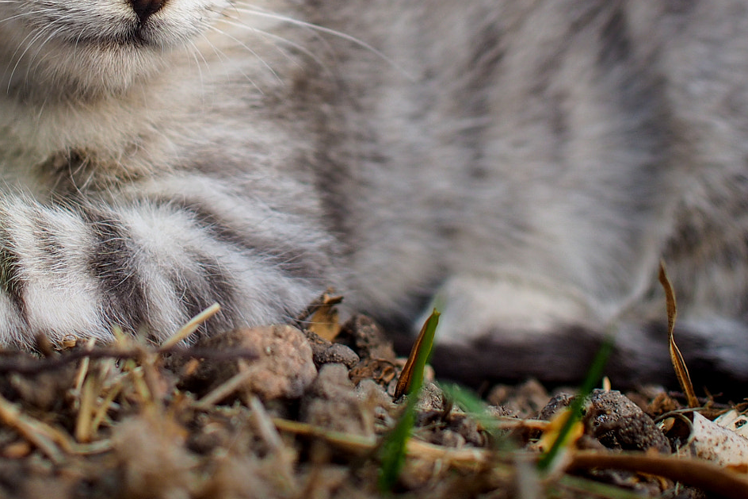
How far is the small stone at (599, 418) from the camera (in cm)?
28.3
